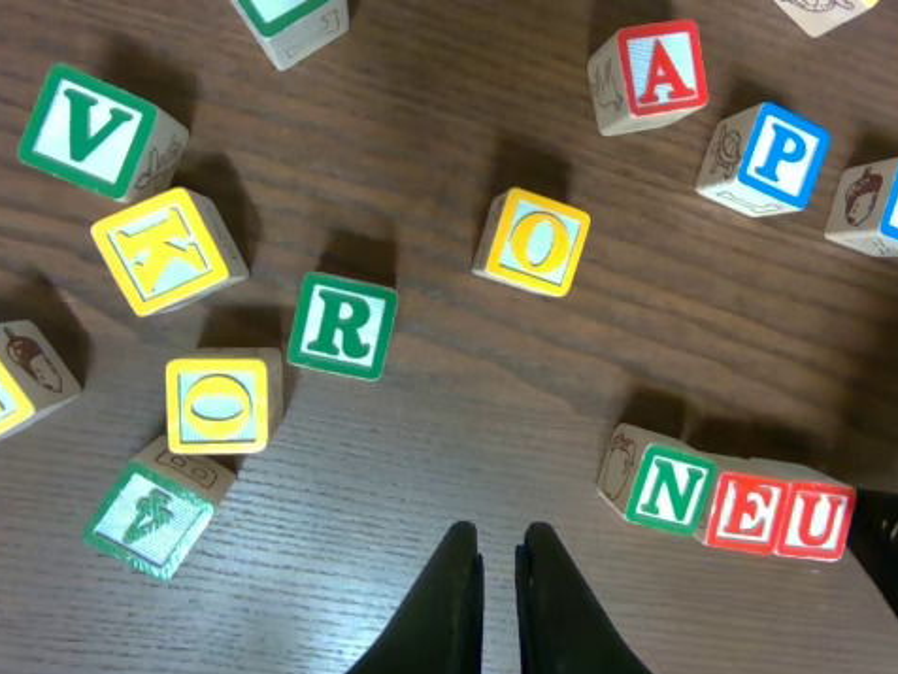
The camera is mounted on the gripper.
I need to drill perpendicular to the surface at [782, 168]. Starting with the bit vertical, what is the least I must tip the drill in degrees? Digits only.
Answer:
1
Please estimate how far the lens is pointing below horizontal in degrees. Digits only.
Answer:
81
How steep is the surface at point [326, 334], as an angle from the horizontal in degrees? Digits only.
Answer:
0
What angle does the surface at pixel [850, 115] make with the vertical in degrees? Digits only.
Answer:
90
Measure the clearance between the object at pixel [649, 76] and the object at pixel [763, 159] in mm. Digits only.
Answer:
16
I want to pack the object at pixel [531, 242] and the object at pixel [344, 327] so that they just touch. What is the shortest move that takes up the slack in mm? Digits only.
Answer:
26
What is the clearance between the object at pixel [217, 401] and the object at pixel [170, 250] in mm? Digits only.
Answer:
14
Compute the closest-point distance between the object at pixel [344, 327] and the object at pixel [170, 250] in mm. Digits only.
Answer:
19
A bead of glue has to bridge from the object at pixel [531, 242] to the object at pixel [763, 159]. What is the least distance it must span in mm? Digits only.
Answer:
53
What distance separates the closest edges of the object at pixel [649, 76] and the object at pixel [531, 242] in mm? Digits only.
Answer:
35
